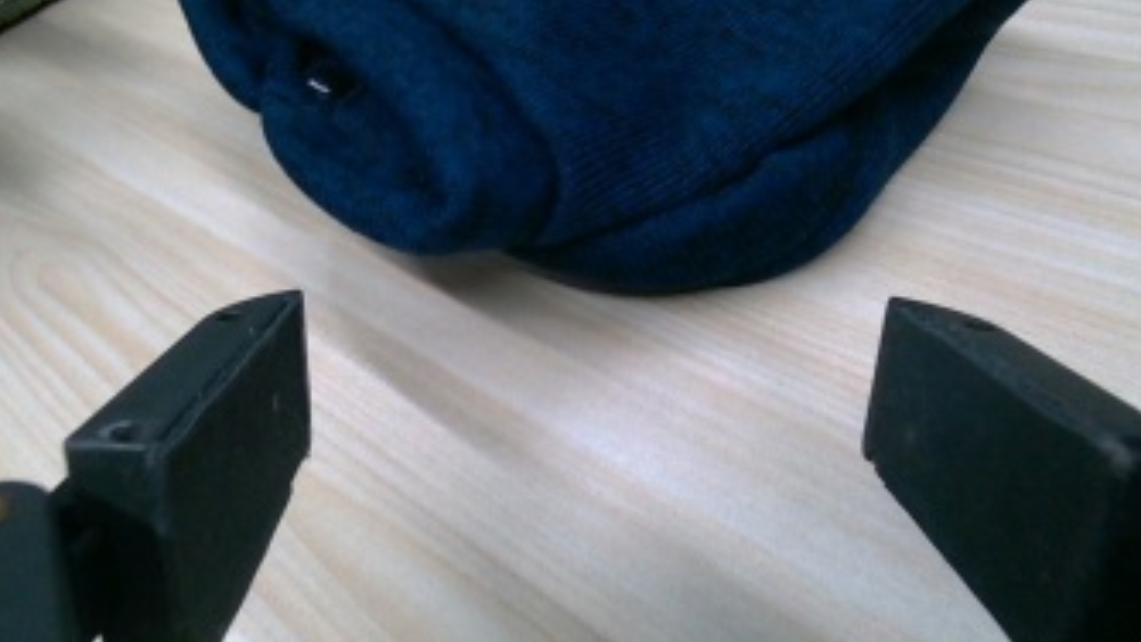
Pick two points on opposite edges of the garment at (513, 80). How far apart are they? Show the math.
Real span ≈ 19.1 cm
Endpoints: (220, 80), (965, 80)
Apparent span = 965 - 220 = 745 px
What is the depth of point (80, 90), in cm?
27.6
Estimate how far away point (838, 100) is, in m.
0.153
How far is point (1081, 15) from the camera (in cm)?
20.8
